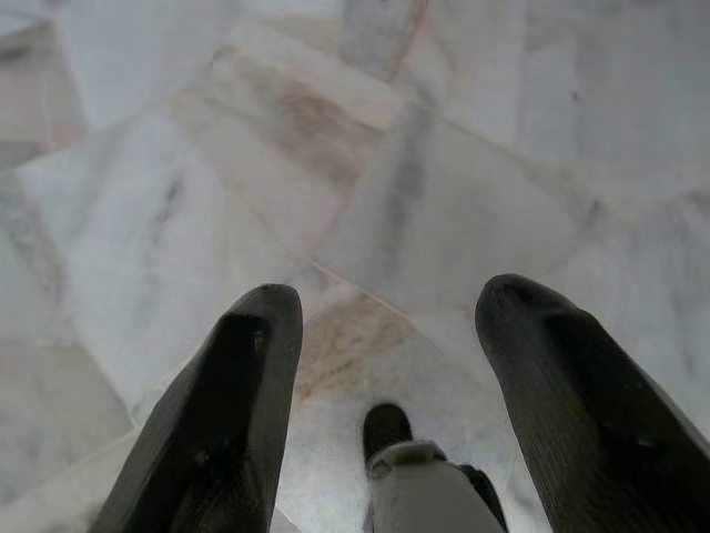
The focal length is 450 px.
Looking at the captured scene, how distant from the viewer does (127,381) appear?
667 millimetres

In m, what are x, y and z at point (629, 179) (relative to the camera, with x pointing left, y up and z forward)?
(-0.464, 0.151, 0.771)

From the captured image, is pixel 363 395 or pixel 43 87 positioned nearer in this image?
pixel 363 395

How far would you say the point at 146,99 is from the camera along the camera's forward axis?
782 mm

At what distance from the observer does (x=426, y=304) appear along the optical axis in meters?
0.69

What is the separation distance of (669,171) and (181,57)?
87.8 centimetres

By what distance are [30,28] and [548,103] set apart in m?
0.94

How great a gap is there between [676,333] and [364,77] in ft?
2.08

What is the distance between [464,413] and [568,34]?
2.288ft

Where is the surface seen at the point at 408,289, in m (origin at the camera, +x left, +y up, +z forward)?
(-0.077, -0.033, 0.690)

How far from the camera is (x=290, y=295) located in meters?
0.10

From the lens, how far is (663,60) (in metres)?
0.83

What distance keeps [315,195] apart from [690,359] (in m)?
0.61

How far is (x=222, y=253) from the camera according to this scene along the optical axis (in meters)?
0.70

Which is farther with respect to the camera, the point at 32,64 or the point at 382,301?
the point at 32,64

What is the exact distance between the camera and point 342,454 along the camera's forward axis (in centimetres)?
64.6

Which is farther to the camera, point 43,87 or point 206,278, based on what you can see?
point 43,87

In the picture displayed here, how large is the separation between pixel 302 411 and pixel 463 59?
64.1 cm

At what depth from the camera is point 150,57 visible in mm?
804

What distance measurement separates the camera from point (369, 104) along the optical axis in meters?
0.75

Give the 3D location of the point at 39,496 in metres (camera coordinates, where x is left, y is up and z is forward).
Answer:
(0.449, -0.322, 0.640)
